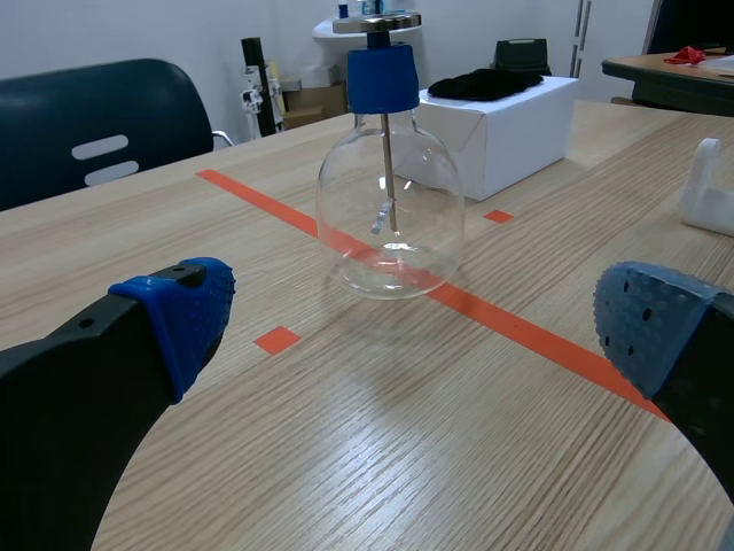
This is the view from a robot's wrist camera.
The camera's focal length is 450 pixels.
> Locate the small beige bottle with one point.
Not in view.
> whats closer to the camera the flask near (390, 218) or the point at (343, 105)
The flask near (390, 218).
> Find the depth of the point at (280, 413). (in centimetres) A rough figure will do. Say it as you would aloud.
Twenty-three centimetres.
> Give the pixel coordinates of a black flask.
No black flask in this image.
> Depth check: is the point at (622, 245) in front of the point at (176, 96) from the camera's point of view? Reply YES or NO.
YES.
